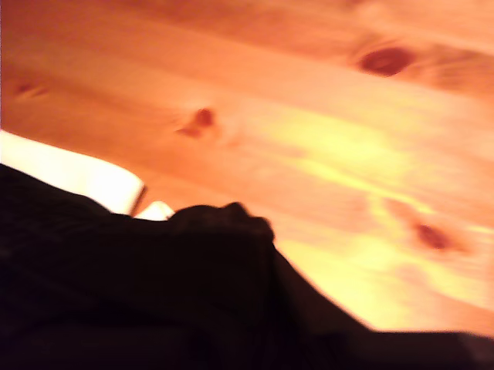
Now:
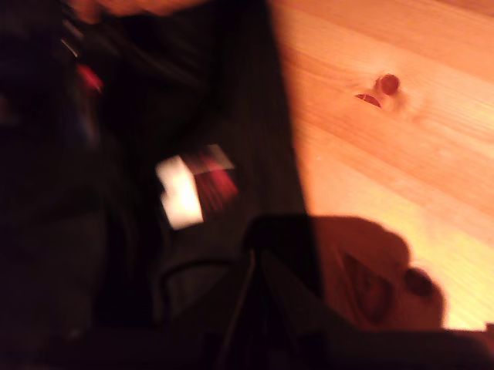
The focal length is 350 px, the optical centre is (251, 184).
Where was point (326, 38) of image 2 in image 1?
[140, 79]
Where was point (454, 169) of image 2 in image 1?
[271, 185]
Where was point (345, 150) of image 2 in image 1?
[174, 184]
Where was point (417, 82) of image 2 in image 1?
[229, 112]
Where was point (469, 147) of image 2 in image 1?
[280, 163]
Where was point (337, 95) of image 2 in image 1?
[158, 132]
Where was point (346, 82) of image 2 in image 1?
[165, 119]
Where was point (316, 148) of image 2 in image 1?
[145, 187]
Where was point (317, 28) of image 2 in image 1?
[130, 71]
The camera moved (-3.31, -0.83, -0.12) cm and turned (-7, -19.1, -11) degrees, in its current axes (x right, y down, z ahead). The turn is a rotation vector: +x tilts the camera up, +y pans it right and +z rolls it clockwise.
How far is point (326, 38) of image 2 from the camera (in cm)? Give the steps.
In image 1: (140, 79)
Lens distortion: small
Without the rotation = (140, 79) rotated by (7, 19.1, 11) degrees = (283, 27)
Disparity in x = 283 − 326 = -43 px
Pixels from centre = 283 − 251 = 32 px
Depth = (focal length × move right − pixels from centre × move ahead) ÷ disparity = (350 × (-3.31) − 32 × (-0.12)) ÷ (-43) = (-1158.5 − (-3.84)) ÷ (-43) = -1154.66 ÷ (-43) = 26.9 cm
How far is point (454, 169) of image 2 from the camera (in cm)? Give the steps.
In image 1: (271, 185)
Lens distortion: small
Without the rotation = (271, 185) rotated by (7, 19.1, 11) degrees = (399, 156)
Disparity in x = 399 − 454 = -55 px
Pixels from centre = 399 − 251 = 148 px
Depth = (focal length × move right − pixels from centre × move ahead) ÷ disparity = (350 × (-3.31) − 148 × (-0.12)) ÷ (-55) = (-1158.5 − (-17.76)) ÷ (-55) = -1140.74 ÷ (-55) = 20.7 cm
